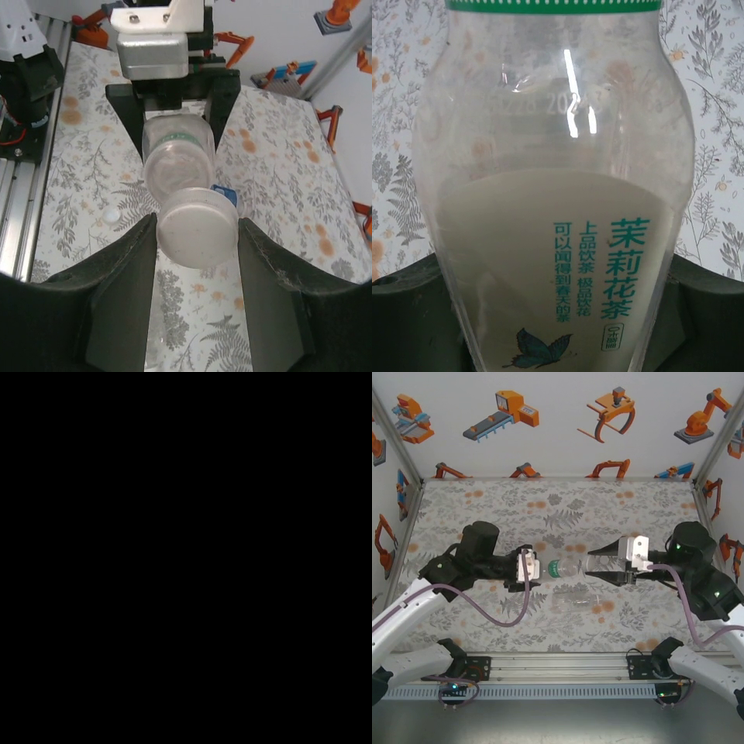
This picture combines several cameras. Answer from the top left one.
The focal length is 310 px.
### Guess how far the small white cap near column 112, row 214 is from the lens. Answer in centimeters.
54 centimeters.

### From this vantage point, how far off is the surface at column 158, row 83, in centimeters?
26 centimeters.

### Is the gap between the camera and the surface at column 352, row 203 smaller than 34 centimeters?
No.

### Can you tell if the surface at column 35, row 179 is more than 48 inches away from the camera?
No.

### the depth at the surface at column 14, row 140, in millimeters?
530 millimeters.

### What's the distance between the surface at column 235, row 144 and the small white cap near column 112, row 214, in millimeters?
348 millimeters.

